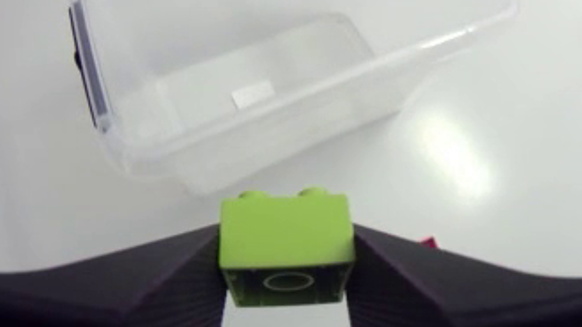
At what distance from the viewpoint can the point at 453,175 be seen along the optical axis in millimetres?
377

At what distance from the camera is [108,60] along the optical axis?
242 millimetres

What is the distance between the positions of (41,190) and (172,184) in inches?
5.42

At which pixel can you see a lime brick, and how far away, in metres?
(287, 243), 0.095 metres

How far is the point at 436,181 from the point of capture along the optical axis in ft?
1.23

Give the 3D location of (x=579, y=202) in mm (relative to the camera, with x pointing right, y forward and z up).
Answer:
(333, 377, -53)

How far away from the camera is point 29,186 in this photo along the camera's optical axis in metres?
0.34

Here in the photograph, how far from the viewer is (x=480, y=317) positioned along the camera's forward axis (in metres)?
0.04

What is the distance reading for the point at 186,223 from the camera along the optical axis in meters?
0.34

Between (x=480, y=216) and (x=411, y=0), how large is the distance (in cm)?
22.0

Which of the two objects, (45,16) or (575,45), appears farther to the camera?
(575,45)

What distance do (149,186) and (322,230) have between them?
29.0 centimetres

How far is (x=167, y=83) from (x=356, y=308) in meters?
0.34

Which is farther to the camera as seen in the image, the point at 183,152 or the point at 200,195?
the point at 200,195

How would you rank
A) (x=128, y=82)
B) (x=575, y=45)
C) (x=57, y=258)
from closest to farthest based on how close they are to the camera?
(x=128, y=82) → (x=57, y=258) → (x=575, y=45)

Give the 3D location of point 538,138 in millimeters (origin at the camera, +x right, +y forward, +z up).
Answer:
(285, 399, 22)

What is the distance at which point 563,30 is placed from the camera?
1.518 ft

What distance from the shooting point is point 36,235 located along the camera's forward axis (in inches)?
12.79
